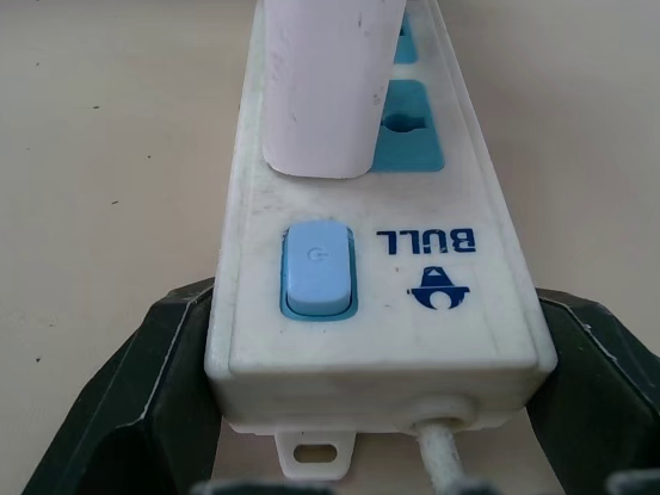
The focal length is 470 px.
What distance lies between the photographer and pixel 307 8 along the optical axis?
2.91 inches

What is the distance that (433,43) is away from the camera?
0.445 ft

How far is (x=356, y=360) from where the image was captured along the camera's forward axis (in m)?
0.072

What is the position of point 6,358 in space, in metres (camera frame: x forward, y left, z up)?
(0.106, 0.074, -0.025)

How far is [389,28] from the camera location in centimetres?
7.8

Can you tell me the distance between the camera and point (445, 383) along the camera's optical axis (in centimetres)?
7.5

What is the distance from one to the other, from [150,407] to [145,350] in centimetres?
1.1

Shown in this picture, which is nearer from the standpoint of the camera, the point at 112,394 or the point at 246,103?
the point at 112,394

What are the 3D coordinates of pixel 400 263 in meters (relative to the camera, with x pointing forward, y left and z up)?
(0.085, -0.013, -0.003)

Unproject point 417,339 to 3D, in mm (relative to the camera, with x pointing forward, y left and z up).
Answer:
(74, -14, -15)

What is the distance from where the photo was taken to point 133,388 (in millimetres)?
61

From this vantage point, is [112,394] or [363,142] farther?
[363,142]

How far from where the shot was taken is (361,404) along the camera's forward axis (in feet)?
0.260

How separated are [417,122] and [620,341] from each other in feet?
0.213

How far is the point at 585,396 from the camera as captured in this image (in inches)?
2.69

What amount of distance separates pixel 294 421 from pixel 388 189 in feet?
0.158

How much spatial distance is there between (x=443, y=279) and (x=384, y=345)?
1.7cm

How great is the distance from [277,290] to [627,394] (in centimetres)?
5.3

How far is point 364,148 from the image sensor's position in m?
0.094

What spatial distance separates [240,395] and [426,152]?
6.4cm
